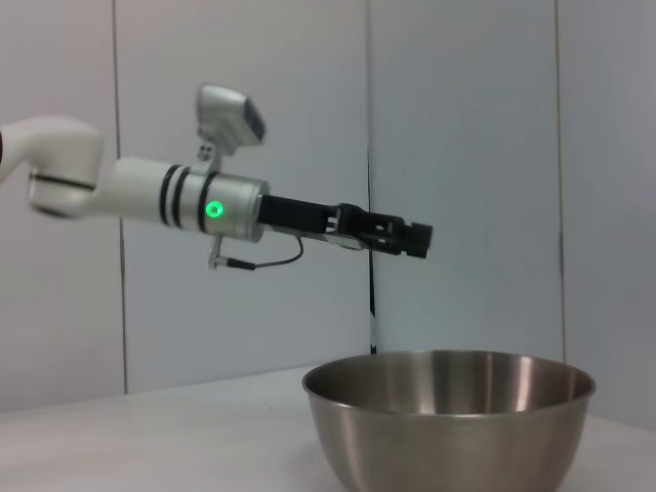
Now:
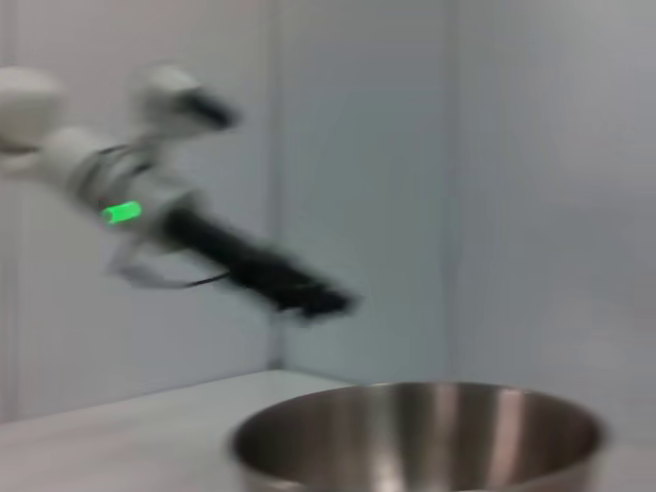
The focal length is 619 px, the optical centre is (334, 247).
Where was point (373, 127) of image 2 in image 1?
[501, 106]
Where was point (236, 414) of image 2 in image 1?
hidden
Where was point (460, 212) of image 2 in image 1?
[598, 197]
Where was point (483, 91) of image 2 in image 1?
[629, 64]
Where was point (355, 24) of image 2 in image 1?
out of view
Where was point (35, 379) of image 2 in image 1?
[164, 351]
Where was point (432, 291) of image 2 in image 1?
[561, 282]
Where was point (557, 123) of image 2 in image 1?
out of view
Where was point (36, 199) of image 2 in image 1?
hidden
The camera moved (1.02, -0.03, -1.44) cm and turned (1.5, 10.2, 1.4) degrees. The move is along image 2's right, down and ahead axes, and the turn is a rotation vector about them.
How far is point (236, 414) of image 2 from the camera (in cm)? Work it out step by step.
In image 1: hidden, so can't triangulate
Depth ≈ 80.1 cm
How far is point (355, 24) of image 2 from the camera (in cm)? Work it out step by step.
In image 1: out of view, so can't triangulate
Depth ≈ 84.9 cm
